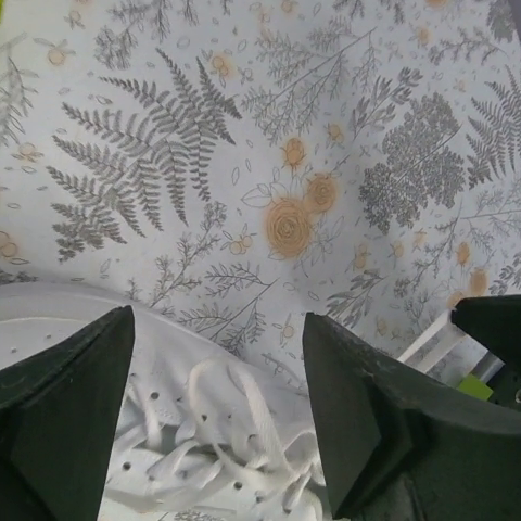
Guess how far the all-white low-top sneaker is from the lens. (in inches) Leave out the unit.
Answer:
8.9
